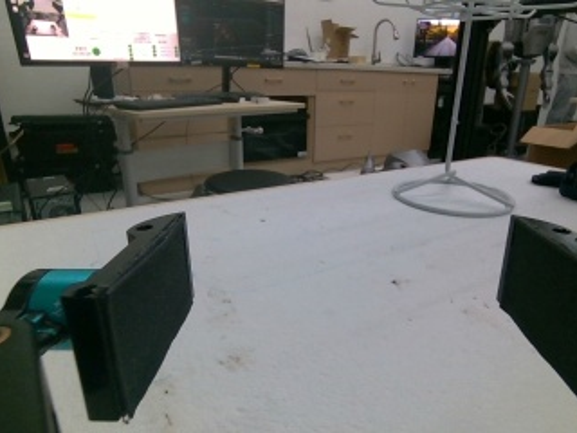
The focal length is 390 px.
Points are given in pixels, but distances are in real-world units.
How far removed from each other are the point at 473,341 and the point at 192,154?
183.5 cm

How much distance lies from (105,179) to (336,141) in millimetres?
1390

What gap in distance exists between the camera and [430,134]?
3045 mm

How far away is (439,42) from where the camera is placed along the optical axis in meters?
3.11

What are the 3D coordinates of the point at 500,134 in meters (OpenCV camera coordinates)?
(1.482, -0.574, 2.658)

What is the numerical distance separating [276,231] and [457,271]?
17.9 centimetres

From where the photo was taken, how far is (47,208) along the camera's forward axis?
1493 millimetres

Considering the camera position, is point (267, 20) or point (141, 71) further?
point (267, 20)

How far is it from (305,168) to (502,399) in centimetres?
234.9

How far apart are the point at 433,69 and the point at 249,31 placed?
5.399 ft

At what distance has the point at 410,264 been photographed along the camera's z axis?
1.078 ft

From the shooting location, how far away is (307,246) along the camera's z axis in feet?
1.21

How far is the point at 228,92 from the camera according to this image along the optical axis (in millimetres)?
1779

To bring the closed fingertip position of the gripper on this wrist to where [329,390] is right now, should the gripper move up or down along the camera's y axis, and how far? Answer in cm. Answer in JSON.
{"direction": "down", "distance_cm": 7.7}

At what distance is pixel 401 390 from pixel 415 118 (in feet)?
9.82

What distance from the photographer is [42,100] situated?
2.53 m

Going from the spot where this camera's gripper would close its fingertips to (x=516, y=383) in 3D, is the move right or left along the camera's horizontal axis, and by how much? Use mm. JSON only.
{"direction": "right", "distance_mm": 101}

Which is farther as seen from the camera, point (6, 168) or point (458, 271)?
point (6, 168)

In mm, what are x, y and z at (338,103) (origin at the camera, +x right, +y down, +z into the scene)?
(320, -722, 2495)

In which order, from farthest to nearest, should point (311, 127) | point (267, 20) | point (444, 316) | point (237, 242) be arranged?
point (311, 127) > point (267, 20) > point (237, 242) > point (444, 316)

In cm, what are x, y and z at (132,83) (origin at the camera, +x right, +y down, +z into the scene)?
(-66.5, -56.8, 170.1)

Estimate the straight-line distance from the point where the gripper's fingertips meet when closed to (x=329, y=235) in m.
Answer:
0.28

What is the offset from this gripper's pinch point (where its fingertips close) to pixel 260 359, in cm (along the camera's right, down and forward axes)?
(-3.0, 6.9, 9.7)

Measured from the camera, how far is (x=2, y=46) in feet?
7.79

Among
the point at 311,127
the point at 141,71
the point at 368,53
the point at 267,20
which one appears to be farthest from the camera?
the point at 368,53

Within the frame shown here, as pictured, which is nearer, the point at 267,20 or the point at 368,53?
the point at 267,20

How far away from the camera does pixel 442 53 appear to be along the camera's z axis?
10.208 feet
